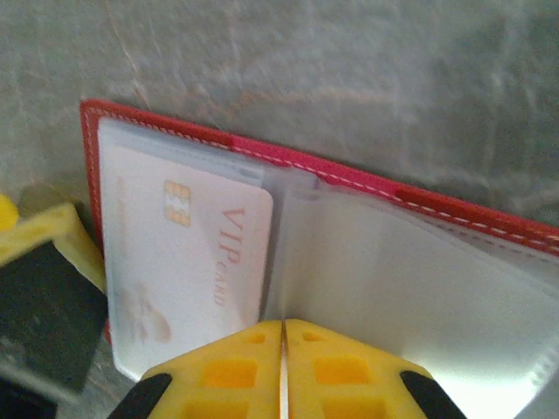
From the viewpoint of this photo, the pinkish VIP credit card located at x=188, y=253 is 97 millimeters away.
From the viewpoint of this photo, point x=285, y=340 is 84 millimeters away.
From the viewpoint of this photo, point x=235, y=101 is 87 millimeters away.
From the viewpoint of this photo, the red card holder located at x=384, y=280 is 77 millimeters away.
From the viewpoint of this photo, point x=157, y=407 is 55 millimeters away.
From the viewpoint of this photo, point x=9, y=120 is 147 millimeters away.
